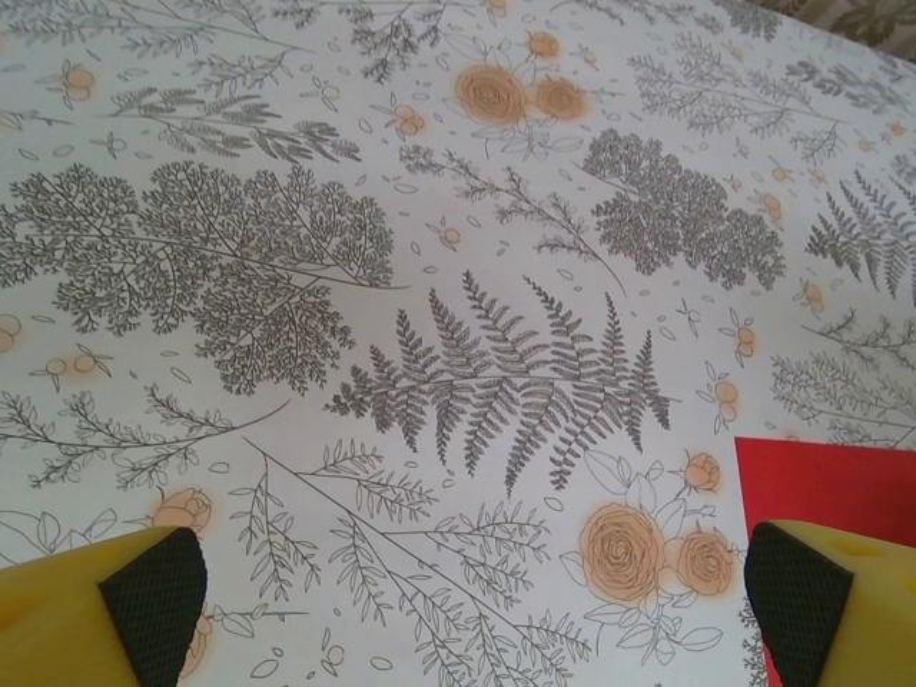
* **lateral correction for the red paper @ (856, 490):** right
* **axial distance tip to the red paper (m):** 0.151
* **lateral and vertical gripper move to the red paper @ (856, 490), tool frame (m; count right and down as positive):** [0.197, 0.117]
